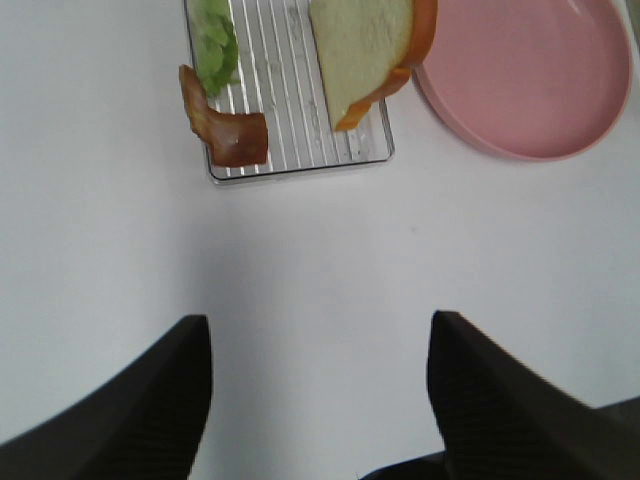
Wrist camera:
* **range to the plate near (527,77) (centimeters):** 44.6
* **lateral move to align with the plate near (527,77) (centimeters):** 19.3 to the right
* **distance from fingertips to the slice near (370,40) (centimeters):** 25.5
